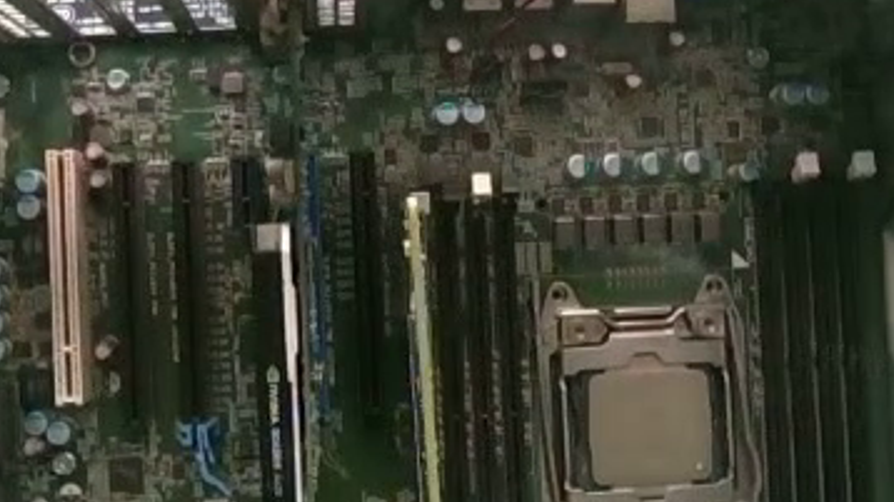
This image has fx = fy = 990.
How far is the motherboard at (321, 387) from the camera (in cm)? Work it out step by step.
Actual size ≈ 30.7 cm
Edges: (15, 416), (878, 337)
Size in the image = √((878 − 15)² + (416 − 337)²) = 867 px
Depth = focal length × actual size / size in the image = 990 × 30.7 / 867 = 35.1 cm
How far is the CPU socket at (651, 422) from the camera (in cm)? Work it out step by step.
Actual size ≈ 7.5 cm
Edges: (540, 428), (750, 417)
Size in the image = √((750 − 540)² + (428 − 417)²) = 210 px
Depth = focal length × actual size / size in the image = 990 × 7.5 / 210 = 35.4 cm
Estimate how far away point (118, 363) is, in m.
0.341
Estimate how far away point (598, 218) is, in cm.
34.8
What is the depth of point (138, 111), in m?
0.347
